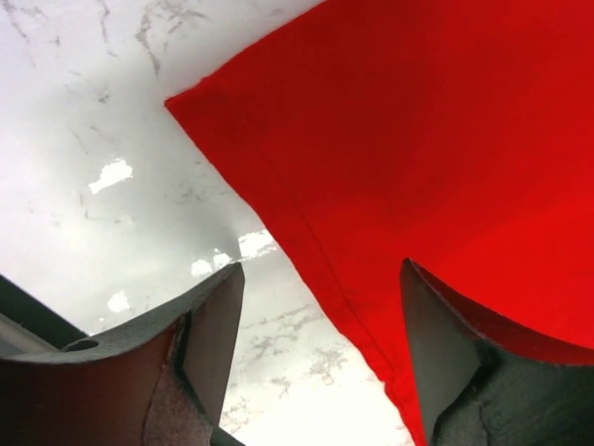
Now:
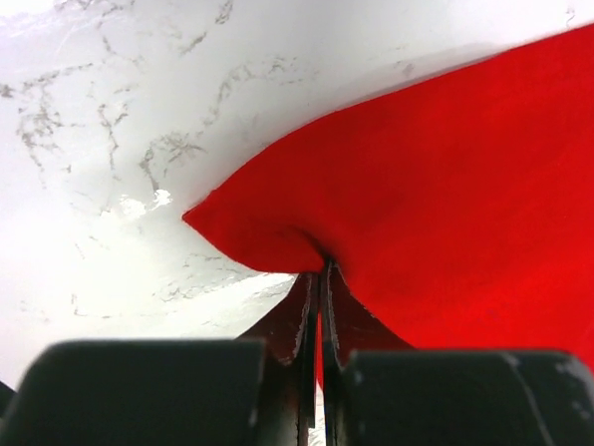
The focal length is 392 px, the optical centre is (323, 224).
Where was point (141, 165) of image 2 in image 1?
[137, 37]
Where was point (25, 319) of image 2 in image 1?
[36, 222]
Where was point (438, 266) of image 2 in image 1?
[469, 167]
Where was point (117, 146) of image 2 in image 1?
[108, 11]
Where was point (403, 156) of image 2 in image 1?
[433, 27]
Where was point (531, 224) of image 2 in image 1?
[577, 118]
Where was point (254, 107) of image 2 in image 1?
out of view
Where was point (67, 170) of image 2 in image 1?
[55, 42]
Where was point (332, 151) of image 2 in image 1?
[352, 19]
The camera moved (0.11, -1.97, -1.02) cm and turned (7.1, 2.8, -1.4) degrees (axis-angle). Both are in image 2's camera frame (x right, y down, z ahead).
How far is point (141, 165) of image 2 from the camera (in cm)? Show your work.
Same point in image 1: (137, 37)
Lens distortion: small
Corrected for the turn = (137, 37) rotated by (-7.1, -2.8, 1.4) degrees = (127, 85)
Disparity in y = 85 - 165 = -80 px
Pixels from centre = 85 - 224 = -139 px
Depth = (focal length × move down - pixels from centre × move ahead) / disparity = (392 × (-1.97) - (-139) × (-1.02)) / (-80) = (-772.24 - 141.78) / (-80) = -914.02 / (-80) = 11.4 cm
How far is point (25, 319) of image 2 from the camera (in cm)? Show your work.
Same point in image 1: (36, 222)
Lens distortion: small
Corrected for the turn = (36, 222) rotated by (-7.1, -2.8, 1.4) degrees = (3, 264)
Disparity in y = 264 - 319 = -55 px
Pixels from centre = 264 - 224 = 40 px
Depth = (focal length × move down - pixels from centre × move ahead) / disparity = (392 × (-1.97) - 40 × (-1.02)) / (-55) = (-772.24 - (-40.8)) / (-55) = -731.44 / (-55) = 13.3 cm
